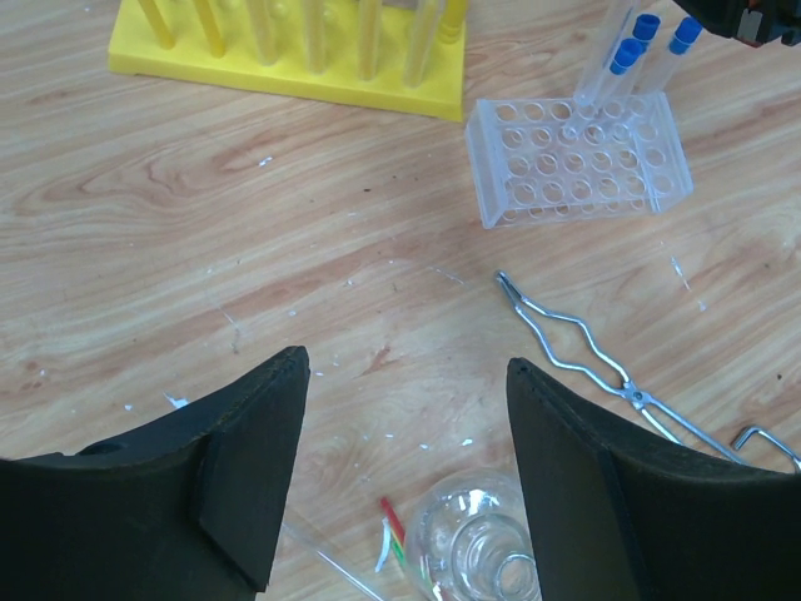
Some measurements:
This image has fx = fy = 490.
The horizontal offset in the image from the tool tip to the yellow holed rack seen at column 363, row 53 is 3.2 cm left.
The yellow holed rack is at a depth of 30.3 cm.
